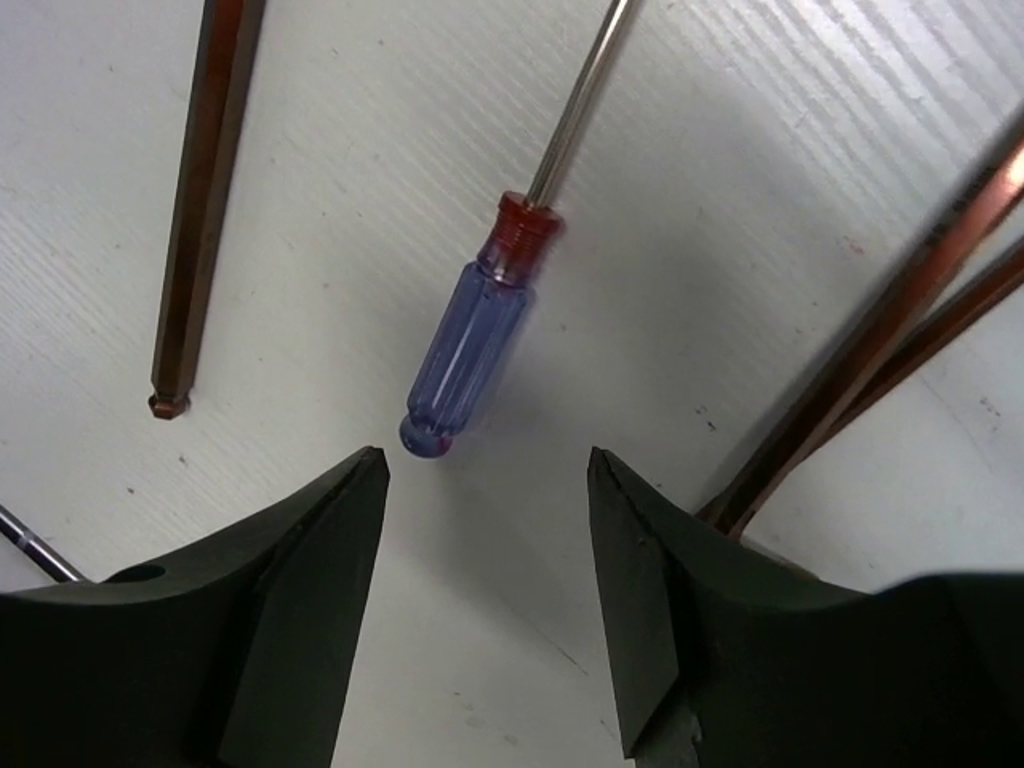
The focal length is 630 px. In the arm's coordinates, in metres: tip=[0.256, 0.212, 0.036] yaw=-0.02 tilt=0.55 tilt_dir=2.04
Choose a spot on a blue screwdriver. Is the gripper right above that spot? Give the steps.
Blue screwdriver: at (468, 349)
Spot straight below the gripper: (517, 417)
Offset right in the picture ≈ -0.009 m
Offset up in the picture ≈ 0.023 m
Picture right, in the arm's axes = (cos(yaw), sin(yaw)) = (cos(-0.02), sin(-0.02)) = (1.000, -0.020)
Picture up, in the arm's axes = (-sin(yaw), cos(yaw)) = (0.020, 1.000)
Move = offset right · picture right + offset up · picture up = -0.009 · (1.000, -0.020) + 0.023 · (0.020, 1.000) = (-0.009, 0.023) m
New position = tip + move = (0.256, 0.212) + (-0.009, 0.023) = (0.247, 0.235) m
Distance to move = √((-0.009)² + 0.023²) = 0.025 m
Lined up (within 0.02 m)? 0.025 ≥ 0.02, so no
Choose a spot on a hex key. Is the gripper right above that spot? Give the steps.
Hex key: at (200, 208)
Spot straight below the gripper: (517, 417)
Offset right in the picture ≈ -0.087 m
Offset up in the picture ≈ 0.053 m
Picture right, in the arm's axes = (cos(yaw), sin(yaw)) = (cos(-0.02), sin(-0.02)) = (1.000, -0.020)
Picture up, in the arm's axes = (-sin(yaw), cos(yaw)) = (0.020, 1.000)
Move = offset right · picture right + offset up · picture up = -0.087 · (1.000, -0.020) + 0.053 · (0.020, 1.000) = (-0.086, 0.055) m
New position = tip + move = (0.256, 0.212) + (-0.086, 0.055) = (0.170, 0.267) m
Distance to move = √((-0.086)² + 0.055²) = 0.102 m
Lined up (within 0.02 m)? 0.102 ≥ 0.02, so no
